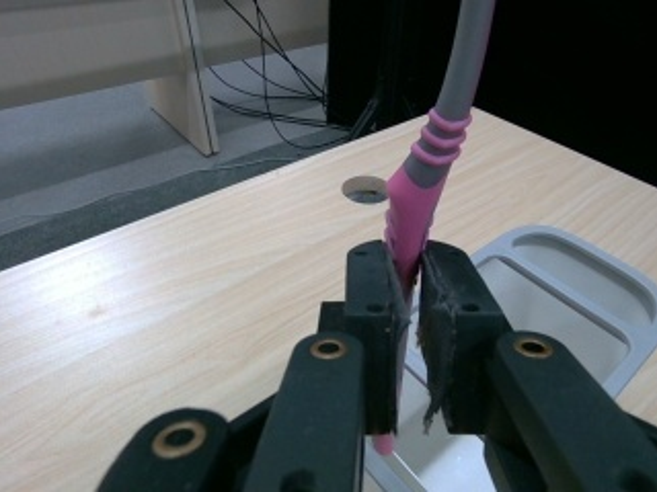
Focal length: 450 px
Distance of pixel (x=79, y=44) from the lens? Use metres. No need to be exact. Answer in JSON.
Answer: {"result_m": 1.3}
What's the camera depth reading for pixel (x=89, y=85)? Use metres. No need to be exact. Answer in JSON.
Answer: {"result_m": 1.3}
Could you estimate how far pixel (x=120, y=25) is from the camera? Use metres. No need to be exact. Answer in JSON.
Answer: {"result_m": 1.3}
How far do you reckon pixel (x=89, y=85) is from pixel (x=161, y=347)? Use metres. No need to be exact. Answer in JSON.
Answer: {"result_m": 1.3}
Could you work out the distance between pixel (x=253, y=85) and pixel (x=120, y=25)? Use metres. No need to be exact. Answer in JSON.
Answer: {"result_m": 0.8}
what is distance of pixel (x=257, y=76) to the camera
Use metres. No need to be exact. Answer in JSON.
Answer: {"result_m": 2.2}
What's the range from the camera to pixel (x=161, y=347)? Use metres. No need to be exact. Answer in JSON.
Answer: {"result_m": 0.3}
